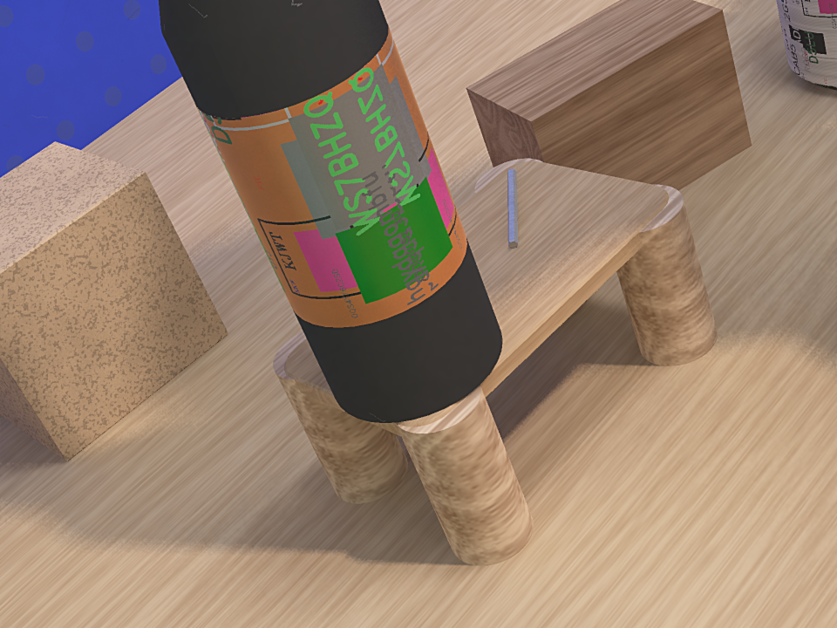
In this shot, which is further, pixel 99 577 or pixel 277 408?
pixel 277 408

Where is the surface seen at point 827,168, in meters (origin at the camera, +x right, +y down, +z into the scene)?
(0.174, -0.062, 0.580)

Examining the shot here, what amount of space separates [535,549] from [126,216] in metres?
0.235

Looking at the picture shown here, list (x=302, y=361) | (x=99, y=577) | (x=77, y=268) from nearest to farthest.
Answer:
(x=302, y=361)
(x=99, y=577)
(x=77, y=268)

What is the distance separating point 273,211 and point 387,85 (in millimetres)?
49

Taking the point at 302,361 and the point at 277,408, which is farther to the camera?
the point at 277,408

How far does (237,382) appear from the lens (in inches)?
23.49

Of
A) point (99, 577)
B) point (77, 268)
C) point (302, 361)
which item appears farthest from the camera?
point (77, 268)

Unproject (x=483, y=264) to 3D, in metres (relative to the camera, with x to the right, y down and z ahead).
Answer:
(0.023, -0.018, 0.491)

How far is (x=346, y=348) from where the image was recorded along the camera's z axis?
42.0 centimetres

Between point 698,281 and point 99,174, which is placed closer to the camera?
point 698,281

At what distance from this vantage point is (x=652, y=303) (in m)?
0.495

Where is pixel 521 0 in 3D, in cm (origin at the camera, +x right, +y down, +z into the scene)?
(6.2, -18.9, 82.1)

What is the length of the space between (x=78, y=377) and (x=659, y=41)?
0.284m

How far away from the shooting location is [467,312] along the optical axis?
42.6 cm

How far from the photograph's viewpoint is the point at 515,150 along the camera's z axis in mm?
584

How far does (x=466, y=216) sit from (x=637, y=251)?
72 millimetres

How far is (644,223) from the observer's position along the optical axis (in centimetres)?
47.9

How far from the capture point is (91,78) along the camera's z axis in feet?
2.802

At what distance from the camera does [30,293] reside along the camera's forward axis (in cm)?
55.9

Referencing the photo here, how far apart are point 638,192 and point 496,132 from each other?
11.3cm

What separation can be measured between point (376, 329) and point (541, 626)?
0.110 meters

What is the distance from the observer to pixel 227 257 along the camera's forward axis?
0.688m
